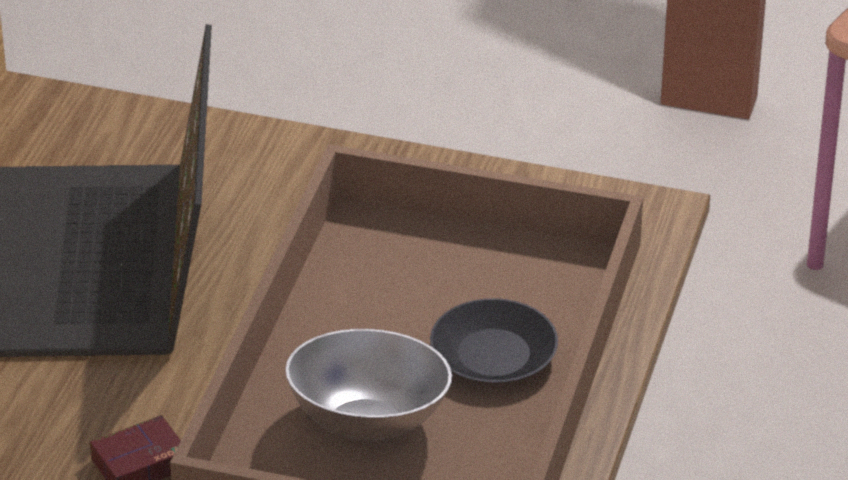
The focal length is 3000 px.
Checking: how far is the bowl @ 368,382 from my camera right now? 3.47 m
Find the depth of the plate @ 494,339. 3.54 m
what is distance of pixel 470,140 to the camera 5.21 m
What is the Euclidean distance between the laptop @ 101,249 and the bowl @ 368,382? 0.41 m
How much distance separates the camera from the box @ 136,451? 3.36 m
